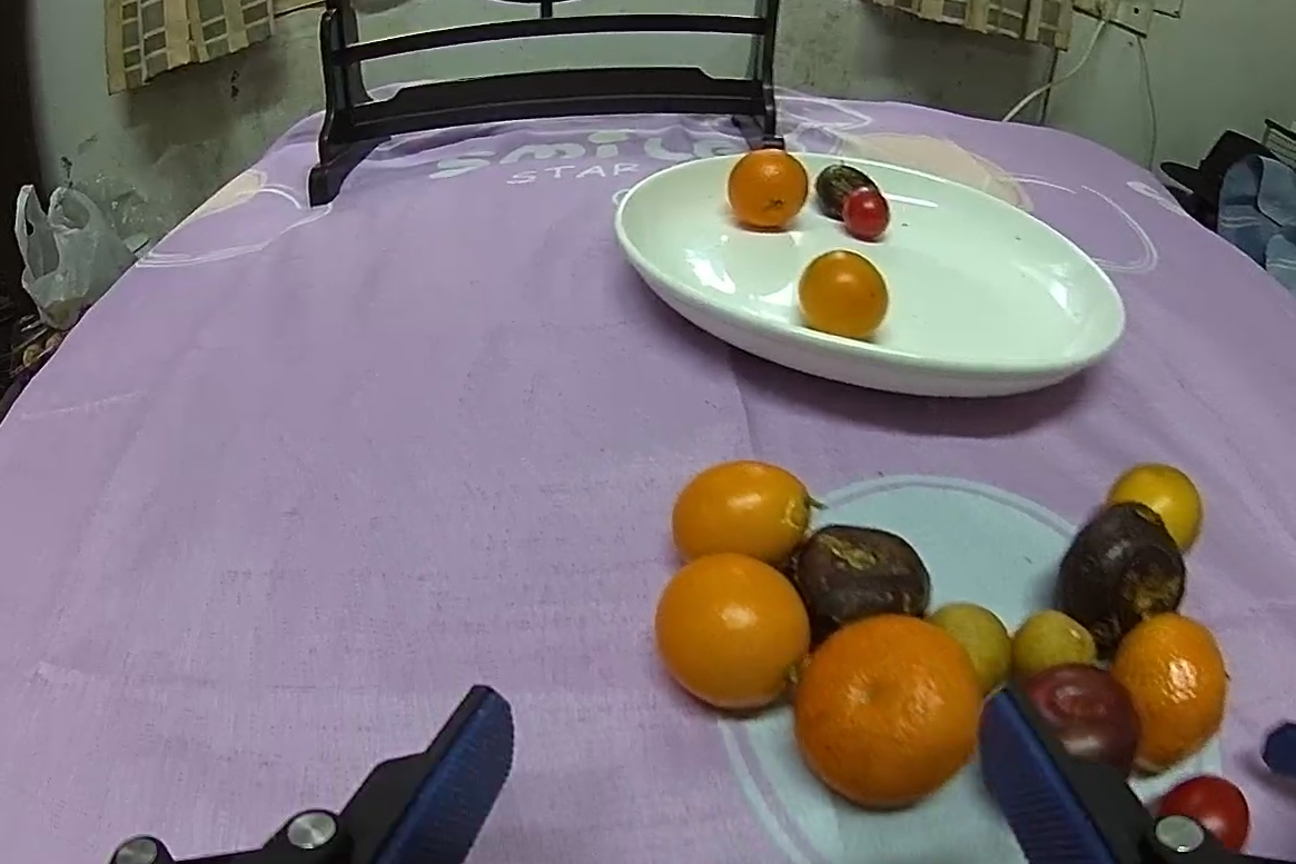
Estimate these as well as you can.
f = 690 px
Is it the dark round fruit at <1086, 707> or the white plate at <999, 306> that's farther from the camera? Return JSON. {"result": "white plate"}
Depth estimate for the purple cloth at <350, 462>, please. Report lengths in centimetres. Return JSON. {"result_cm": 21.2}
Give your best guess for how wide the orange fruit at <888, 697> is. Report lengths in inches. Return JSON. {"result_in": 1.7}
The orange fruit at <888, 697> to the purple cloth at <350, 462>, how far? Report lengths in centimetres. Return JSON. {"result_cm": 19.2}
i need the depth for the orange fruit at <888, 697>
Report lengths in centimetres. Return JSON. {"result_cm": 13.9}
